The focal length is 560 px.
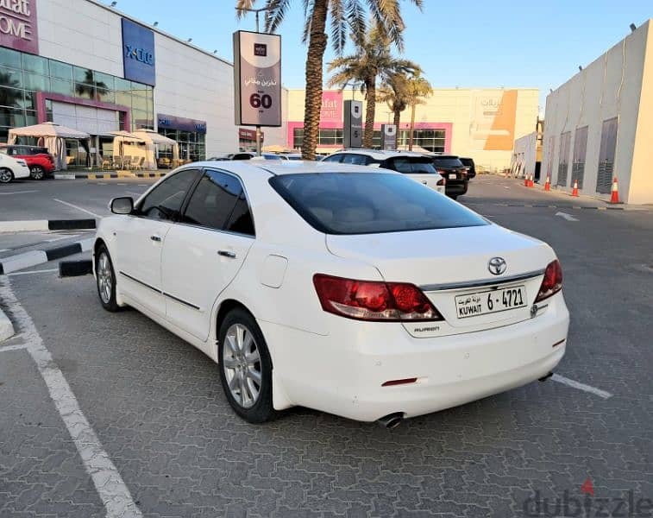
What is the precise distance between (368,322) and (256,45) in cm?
1456

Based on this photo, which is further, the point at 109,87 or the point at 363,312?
the point at 109,87

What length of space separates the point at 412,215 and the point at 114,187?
21.6 m

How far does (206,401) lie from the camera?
3.59 m

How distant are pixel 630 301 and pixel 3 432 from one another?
6.13m

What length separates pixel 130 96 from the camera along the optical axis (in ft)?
135

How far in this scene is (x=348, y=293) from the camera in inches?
102

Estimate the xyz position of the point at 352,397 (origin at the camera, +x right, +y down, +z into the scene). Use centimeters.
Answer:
(12, 66, 263)

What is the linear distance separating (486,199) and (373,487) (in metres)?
20.8

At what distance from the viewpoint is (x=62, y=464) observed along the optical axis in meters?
2.83

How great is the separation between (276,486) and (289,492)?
8 cm

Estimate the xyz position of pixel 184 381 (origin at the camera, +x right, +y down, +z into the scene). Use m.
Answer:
(-1.00, 0.86, 3.90)

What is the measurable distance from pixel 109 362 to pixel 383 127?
33.3 metres

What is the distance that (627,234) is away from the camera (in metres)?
12.2

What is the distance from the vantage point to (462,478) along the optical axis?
109 inches

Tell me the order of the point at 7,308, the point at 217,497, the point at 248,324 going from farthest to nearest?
the point at 7,308 → the point at 248,324 → the point at 217,497

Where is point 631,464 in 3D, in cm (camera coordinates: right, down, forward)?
(158, 106, 288)

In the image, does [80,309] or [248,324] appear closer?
[248,324]

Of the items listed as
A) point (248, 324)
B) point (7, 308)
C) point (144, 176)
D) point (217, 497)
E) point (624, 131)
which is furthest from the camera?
point (144, 176)

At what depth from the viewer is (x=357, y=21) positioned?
2109cm

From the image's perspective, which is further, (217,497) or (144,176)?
(144,176)

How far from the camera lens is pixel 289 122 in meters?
78.6

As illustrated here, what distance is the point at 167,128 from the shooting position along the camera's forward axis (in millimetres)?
46469
